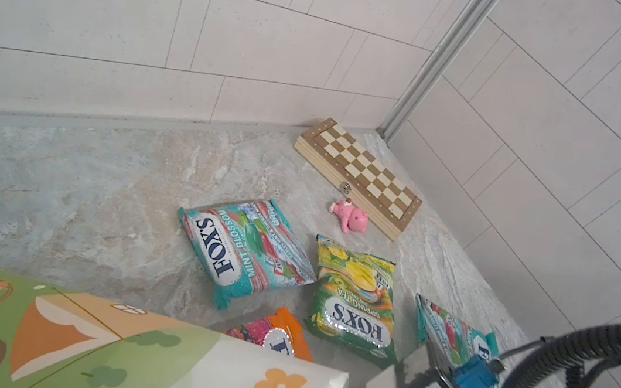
In camera coordinates, pixel (559,200) has a depth of 0.73 m.
Depth-wise, pixel (93,140) exceeds pixel (39,214) by 0.09 m.
The z-distance from the camera to pixel (130,190) is 0.49 m.
Measured from the camera, pixel (15,246) is 0.39 m away.
